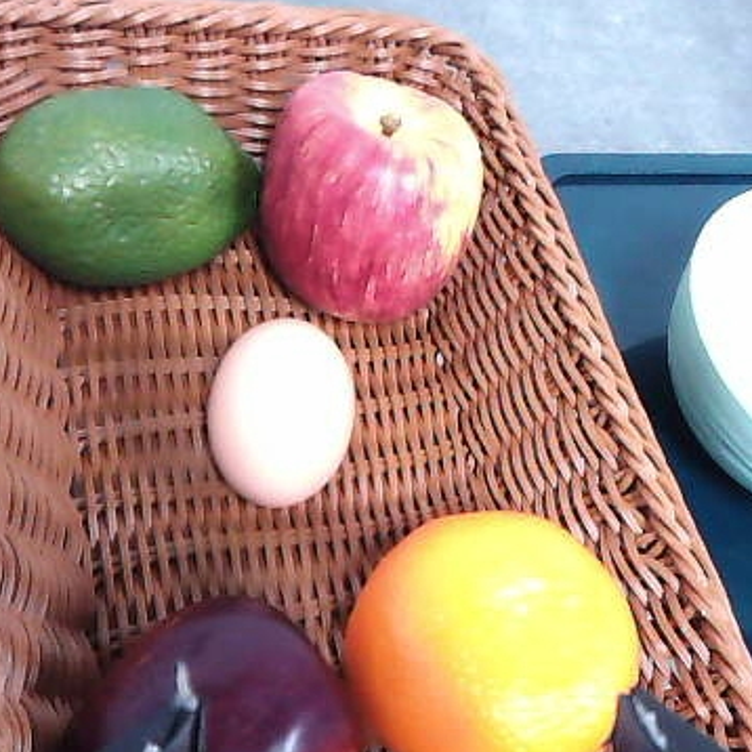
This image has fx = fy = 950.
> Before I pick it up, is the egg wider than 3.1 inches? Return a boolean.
false
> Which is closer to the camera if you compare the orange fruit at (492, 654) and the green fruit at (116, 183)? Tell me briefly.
The orange fruit.
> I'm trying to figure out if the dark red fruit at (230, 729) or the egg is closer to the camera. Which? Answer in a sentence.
That would be the dark red fruit.
